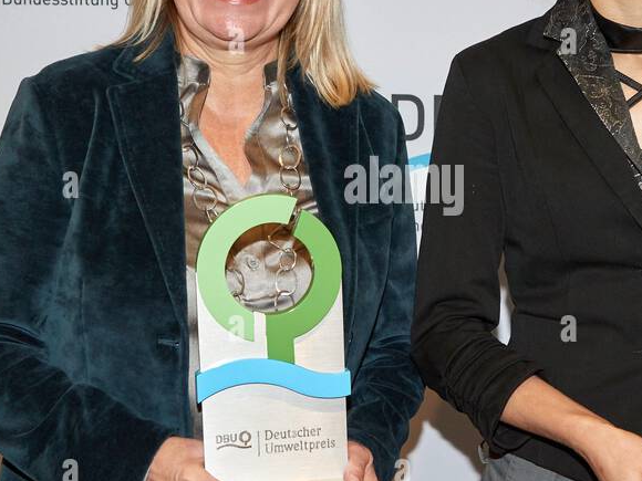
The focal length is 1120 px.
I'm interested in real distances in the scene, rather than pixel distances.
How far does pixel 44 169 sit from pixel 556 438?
69cm

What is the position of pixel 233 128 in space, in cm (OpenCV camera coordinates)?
(-11, -15, 147)

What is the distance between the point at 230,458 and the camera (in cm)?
127

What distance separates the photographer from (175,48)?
4.91ft

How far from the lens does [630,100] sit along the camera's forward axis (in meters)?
1.39

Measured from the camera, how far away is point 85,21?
2312mm

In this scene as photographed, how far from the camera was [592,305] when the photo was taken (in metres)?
1.35

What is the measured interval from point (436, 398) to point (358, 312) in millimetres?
954

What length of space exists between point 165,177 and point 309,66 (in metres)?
0.27

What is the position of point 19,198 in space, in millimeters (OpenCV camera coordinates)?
(-362, -51, 1376)

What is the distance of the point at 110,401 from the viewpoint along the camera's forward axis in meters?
1.35

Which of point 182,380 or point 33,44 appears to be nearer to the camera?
point 182,380

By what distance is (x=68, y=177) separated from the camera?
1393mm

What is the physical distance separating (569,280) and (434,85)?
39.7 inches

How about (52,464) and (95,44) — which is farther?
(95,44)

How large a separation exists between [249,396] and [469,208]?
364 millimetres

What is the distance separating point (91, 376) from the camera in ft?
4.53

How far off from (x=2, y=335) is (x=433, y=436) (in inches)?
47.5

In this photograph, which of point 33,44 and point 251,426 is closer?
point 251,426

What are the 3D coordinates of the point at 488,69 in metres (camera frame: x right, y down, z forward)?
(0.22, -0.22, 1.43)

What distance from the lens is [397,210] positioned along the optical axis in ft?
4.95
